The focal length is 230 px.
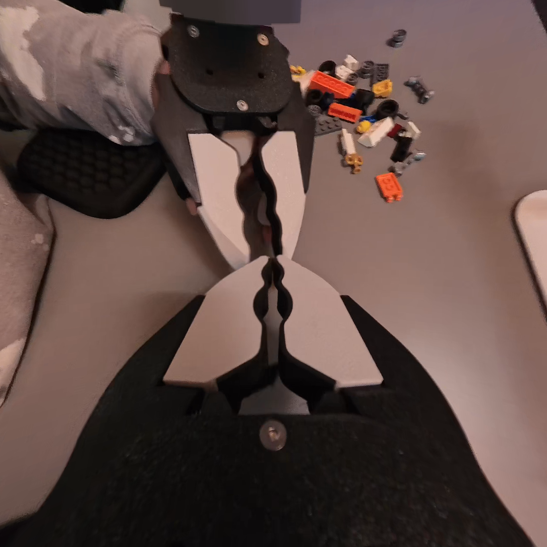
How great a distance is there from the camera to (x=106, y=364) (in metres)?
0.198

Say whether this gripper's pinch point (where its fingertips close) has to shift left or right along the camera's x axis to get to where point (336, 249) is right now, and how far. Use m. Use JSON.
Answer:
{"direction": "right", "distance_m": 0.057}

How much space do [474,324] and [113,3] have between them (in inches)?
27.99

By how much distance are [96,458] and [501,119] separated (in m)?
0.375

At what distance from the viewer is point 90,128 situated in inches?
9.81

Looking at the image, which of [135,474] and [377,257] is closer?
[135,474]

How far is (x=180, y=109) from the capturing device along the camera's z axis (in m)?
0.129

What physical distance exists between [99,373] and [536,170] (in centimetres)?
42.8

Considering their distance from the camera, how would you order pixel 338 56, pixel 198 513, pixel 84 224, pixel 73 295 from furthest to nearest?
pixel 338 56
pixel 84 224
pixel 73 295
pixel 198 513

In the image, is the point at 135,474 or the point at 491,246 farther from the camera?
the point at 491,246

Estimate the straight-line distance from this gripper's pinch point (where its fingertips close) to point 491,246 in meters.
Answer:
0.191

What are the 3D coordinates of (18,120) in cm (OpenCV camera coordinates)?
(-29.6, -17.8, 26.7)

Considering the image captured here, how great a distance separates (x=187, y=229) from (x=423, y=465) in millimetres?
234

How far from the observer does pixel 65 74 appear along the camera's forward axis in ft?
0.692

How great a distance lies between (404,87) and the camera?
0.256 m

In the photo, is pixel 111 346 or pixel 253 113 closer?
pixel 253 113

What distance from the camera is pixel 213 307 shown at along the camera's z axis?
0.090 metres

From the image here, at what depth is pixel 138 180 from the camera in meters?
0.238

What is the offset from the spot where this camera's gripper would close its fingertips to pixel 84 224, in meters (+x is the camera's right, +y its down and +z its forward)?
(-0.203, -0.045, 0.103)

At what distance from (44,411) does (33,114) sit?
0.304 meters

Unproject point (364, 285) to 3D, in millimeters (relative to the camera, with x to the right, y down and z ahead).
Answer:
(78, 11, 196)

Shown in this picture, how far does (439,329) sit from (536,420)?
0.078 metres

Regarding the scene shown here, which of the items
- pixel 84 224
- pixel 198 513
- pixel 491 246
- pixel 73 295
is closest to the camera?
pixel 198 513

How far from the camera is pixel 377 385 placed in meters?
0.063

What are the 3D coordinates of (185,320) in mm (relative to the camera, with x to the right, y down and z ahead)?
(-32, 17, 83)

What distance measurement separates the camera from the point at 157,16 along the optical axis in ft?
1.137

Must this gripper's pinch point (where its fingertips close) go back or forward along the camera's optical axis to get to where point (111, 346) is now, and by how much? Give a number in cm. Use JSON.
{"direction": "forward", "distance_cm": 5.9}
